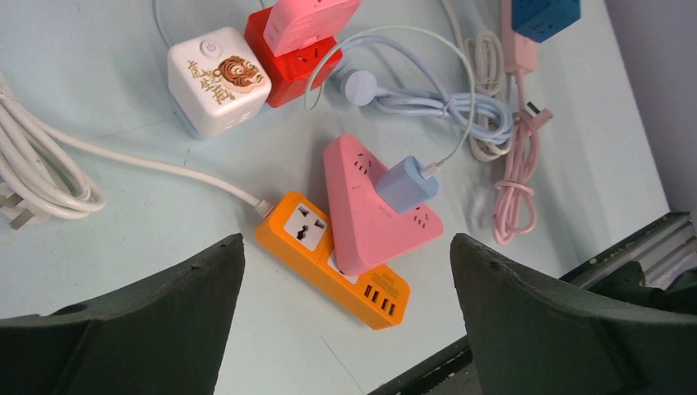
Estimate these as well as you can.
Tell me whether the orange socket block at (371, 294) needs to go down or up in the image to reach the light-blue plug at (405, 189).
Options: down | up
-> up
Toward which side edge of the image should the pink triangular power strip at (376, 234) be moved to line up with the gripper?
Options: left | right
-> left
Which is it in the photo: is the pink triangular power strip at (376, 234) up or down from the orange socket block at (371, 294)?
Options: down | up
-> up
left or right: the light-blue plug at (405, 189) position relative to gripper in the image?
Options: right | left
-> right
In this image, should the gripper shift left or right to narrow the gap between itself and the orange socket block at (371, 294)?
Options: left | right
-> right
